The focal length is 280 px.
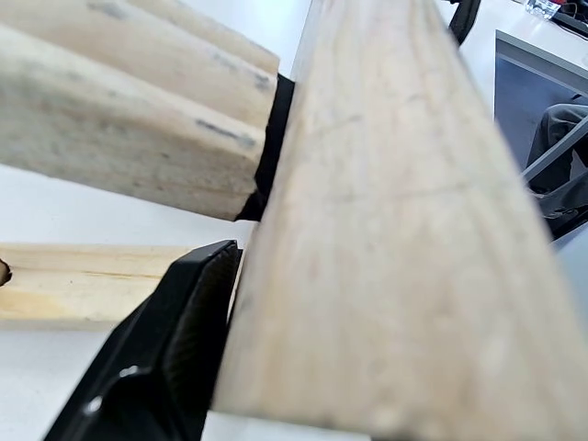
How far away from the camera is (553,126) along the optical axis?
970 millimetres
